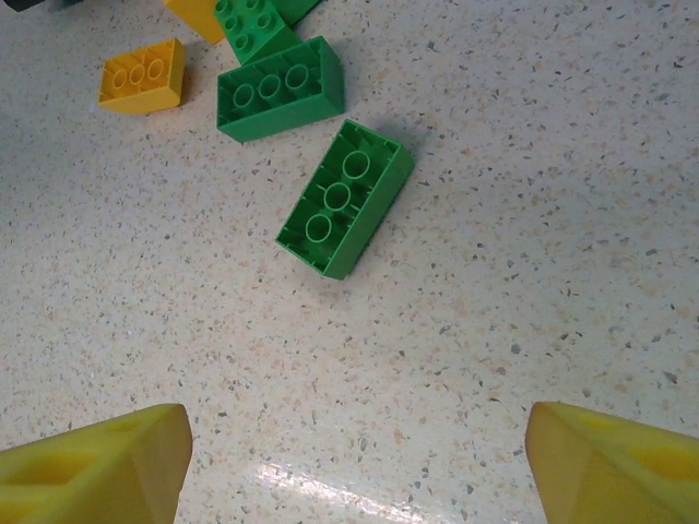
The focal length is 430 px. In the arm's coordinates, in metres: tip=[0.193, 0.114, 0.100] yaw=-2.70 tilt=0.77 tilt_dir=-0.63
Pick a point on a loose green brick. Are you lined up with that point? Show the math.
Loose green brick: at (345, 199)
Spot straight below the gripper: (450, 391)
Offset right in the picture ≈ -0.041 m
Offset up in the picture ≈ 0.085 m
Picture right, in the arm's axes = (cos(yaw), sin(yaw)) = (cos(-2.70), sin(-2.70)) = (-0.904, -0.427)
Picture up, in the arm's axes = (-sin(yaw), cos(yaw)) = (0.427, -0.904)
Move = offset right · picture right + offset up · picture up = -0.041 · (-0.904, -0.427) + 0.085 · (0.427, -0.904) = (0.073, -0.059) m
Goal = tip + move = (0.193, 0.114) + (0.073, -0.059) = (0.266, 0.055) m
Distance to move = √(0.073² + (-0.059)²) = 0.094 m
Lined up (within 0.02 m)? 0.094 ≥ 0.02, so no
